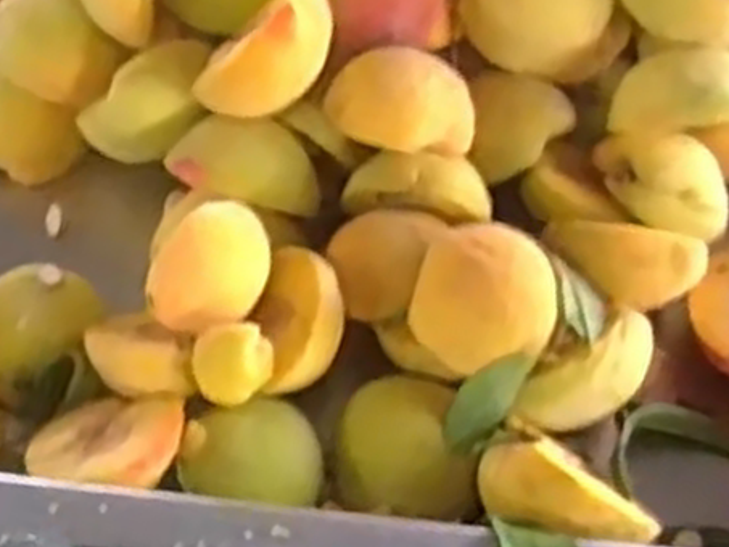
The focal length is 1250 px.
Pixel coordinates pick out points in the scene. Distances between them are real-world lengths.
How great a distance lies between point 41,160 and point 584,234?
0.241 m

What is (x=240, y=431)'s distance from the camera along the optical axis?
0.457 m

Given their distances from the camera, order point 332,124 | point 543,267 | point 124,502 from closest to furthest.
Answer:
point 124,502
point 543,267
point 332,124

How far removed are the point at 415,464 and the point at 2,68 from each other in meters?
0.252

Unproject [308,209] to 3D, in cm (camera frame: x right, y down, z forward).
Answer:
(-2.4, -2.7, 52.7)

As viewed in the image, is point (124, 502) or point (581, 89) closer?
point (124, 502)

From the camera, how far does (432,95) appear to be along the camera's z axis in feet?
1.639

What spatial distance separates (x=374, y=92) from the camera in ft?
1.649

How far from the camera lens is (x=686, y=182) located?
52.3 centimetres

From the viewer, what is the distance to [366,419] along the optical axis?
1.527 feet

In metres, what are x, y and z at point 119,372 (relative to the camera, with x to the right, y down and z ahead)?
(-0.093, 0.038, 0.467)

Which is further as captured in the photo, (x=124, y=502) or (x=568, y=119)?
(x=568, y=119)

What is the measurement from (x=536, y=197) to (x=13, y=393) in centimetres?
22.9

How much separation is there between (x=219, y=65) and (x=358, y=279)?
0.339 feet

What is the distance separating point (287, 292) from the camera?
0.483m

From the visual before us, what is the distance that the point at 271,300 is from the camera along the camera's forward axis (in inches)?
19.12

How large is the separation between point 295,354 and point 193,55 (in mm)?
143

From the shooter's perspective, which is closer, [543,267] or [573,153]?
[543,267]

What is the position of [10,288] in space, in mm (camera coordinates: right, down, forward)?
(-142, 6, 490)

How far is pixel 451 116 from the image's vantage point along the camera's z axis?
0.503 metres

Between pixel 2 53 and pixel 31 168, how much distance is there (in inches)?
2.05

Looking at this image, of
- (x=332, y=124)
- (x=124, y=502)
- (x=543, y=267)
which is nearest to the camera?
(x=124, y=502)

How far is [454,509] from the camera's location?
0.460 m
